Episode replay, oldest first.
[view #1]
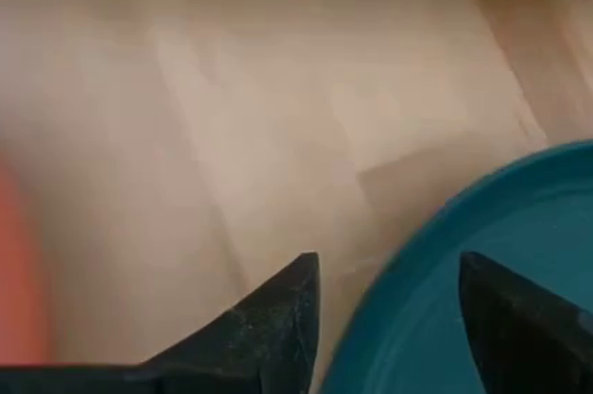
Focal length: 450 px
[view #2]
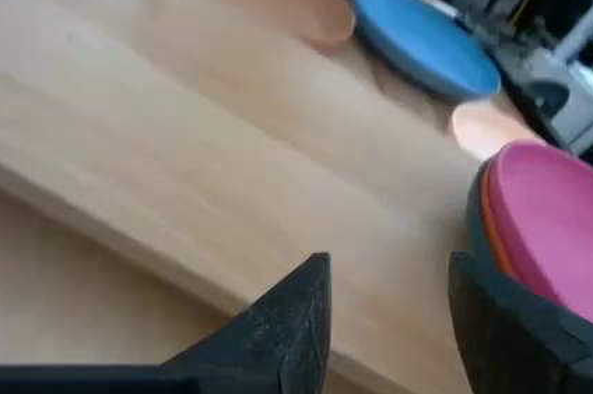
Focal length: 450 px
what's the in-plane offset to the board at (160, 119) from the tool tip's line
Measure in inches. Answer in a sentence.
The planar move that aligns the end effector with the board at (160, 119) is 3.5 in to the left and 0.7 in up.

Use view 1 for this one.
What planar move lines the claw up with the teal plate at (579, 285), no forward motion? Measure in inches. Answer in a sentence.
The in-plane displacement between the gripper axis and the teal plate at (579, 285) amounts to 2.4 in to the right and 0.9 in down.

